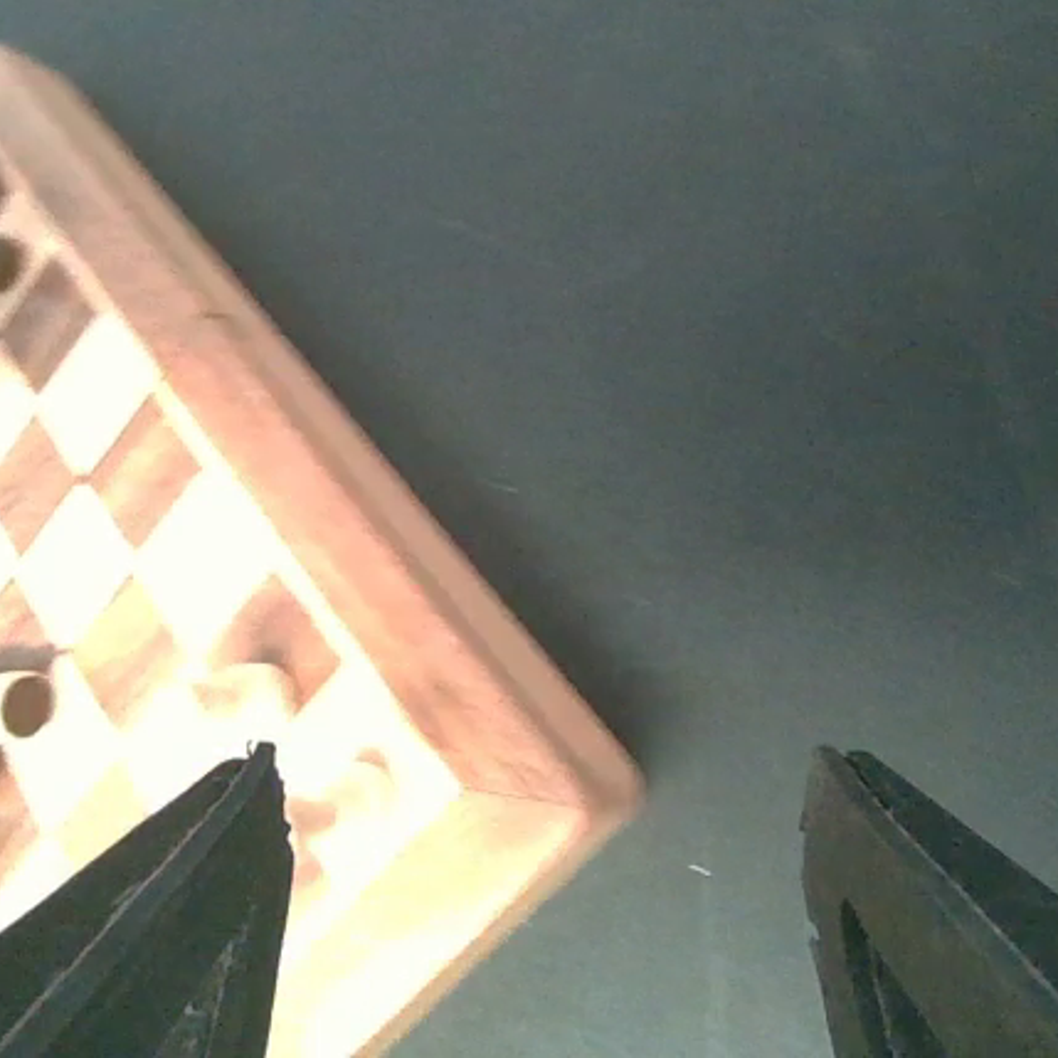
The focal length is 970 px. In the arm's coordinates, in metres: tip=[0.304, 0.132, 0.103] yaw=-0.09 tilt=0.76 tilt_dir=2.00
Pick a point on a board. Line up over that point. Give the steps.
Board: at (136, 501)
Spot straight below the gripper: (762, 731)
Gap right in the picture ~ -0.139 m
Gap up in the picture ~ 0.050 m
Picture right, in the arm's axes = (cos(yaw), sin(yaw)) = (cos(-0.09), sin(-0.09)) = (0.996, -0.090)
Picture up, in the arm's axes = (-sin(yaw), cos(yaw)) = (0.090, 0.996)
Move = gap right * picture right + gap up * picture up = -0.139 * (0.996, -0.090) + 0.050 * (0.090, 0.996) = (-0.134, 0.062) m
Goal = tip + move = (0.304, 0.132) + (-0.134, 0.062) = (0.170, 0.194) m
Distance to move = sqrt((-0.134)**2 + 0.062**2) = 0.148 m
Lined up to begin with (within 0.02 m)? 0.148 >= 0.02, so no
